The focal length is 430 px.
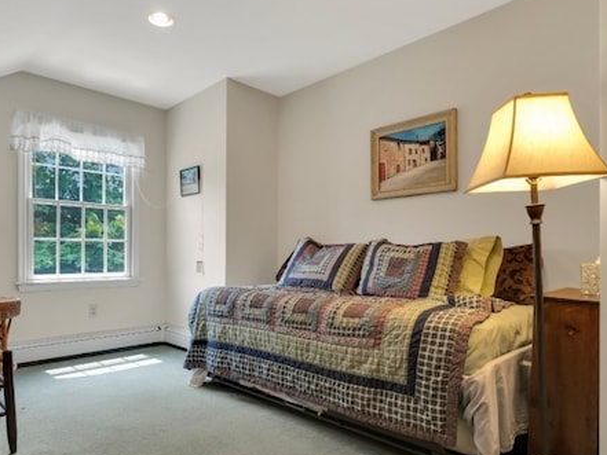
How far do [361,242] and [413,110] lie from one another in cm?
102

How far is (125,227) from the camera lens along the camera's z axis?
4063 mm

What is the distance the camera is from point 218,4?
2665 millimetres

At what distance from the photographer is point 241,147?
3.78 m

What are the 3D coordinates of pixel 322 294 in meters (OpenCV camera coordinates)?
(0.11, 0.42, 2.62)

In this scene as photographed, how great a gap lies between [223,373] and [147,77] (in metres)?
2.54

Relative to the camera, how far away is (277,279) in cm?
363

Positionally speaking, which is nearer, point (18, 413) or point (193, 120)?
point (18, 413)

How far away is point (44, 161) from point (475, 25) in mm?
3477

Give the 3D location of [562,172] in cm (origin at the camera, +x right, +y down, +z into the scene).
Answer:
(83, -17, 146)

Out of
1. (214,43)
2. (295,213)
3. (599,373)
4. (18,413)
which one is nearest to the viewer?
(599,373)

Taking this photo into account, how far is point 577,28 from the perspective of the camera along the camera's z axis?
2.49 m

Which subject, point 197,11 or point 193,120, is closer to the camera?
point 197,11

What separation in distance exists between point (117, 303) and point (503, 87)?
355cm

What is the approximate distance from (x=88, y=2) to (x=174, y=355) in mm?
2813

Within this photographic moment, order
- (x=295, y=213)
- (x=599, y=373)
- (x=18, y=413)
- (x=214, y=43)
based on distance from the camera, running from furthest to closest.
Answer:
(x=295, y=213) → (x=214, y=43) → (x=18, y=413) → (x=599, y=373)

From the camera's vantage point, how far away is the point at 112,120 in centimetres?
402

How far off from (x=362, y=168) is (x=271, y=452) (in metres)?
2.19

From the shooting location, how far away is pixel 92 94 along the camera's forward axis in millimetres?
3905

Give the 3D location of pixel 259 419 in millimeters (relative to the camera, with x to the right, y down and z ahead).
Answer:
(-254, 1097, 2375)

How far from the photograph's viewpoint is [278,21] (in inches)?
113

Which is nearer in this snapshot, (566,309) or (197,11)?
(566,309)

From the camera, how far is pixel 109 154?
388cm
